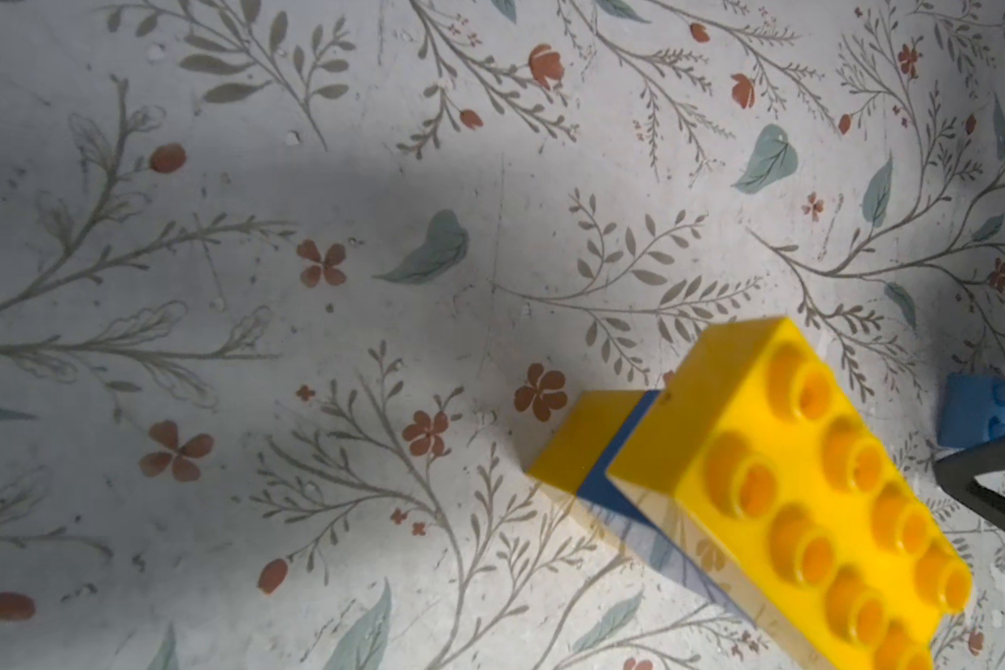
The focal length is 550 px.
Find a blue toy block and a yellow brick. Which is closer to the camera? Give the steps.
Blue toy block: pixel (987, 407), depth ≈ 23.1 cm
Yellow brick: pixel (754, 465), depth ≈ 7.6 cm
Compare the depths: 7.6 < 23.1
Answer: yellow brick
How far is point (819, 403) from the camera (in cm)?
8.1
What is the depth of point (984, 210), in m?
0.261
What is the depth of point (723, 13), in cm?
19.6
